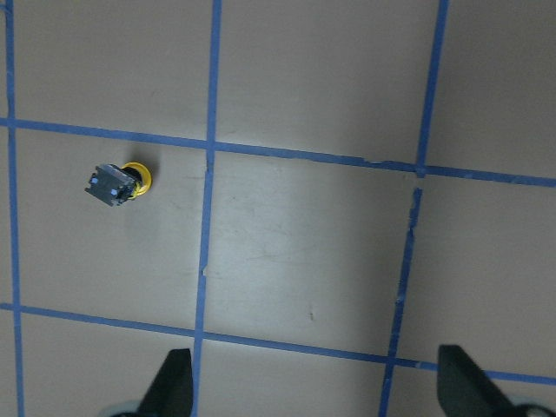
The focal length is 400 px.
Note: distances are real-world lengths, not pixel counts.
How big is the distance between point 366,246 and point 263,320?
0.510ft

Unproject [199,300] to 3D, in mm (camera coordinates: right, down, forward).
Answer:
(-101, 112, 500)

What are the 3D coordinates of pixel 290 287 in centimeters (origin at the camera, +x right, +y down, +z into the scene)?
(1.2, 9.3, 48.9)

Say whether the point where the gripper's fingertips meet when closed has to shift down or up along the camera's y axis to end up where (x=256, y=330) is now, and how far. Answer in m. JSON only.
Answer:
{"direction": "down", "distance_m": 0.092}

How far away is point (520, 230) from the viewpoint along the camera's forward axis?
0.457 metres

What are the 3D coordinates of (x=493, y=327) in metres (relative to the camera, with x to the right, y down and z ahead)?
(0.254, 0.139, 0.480)

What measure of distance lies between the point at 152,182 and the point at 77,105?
0.403 feet

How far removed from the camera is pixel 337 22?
43.2 centimetres

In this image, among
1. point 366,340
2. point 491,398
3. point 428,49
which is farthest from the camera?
point 366,340

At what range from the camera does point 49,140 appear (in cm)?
47.8

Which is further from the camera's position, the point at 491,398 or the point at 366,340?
the point at 366,340

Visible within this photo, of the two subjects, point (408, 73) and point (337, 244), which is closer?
point (408, 73)

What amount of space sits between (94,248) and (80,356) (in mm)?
150

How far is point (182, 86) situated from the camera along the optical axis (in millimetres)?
456

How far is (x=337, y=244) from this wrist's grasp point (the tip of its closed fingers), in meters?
0.321

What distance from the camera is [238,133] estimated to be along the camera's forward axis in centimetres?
46.1

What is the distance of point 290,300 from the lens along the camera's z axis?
1.614ft

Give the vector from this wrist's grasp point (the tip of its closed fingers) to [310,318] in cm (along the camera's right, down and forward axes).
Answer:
(2.5, 7.5, 33.4)

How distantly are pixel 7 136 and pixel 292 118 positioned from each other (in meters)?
0.341

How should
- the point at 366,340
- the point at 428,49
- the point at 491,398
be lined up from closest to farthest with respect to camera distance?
1. the point at 491,398
2. the point at 428,49
3. the point at 366,340

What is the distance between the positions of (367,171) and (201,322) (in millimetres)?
274

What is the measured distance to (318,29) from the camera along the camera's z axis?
435mm

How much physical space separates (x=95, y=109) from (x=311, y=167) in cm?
25.9

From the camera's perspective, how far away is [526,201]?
0.451 meters

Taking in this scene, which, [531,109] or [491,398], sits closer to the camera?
[491,398]

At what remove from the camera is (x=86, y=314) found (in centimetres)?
51.5

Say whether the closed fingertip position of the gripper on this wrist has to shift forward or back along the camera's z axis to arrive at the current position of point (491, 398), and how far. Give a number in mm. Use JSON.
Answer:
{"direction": "back", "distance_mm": 50}
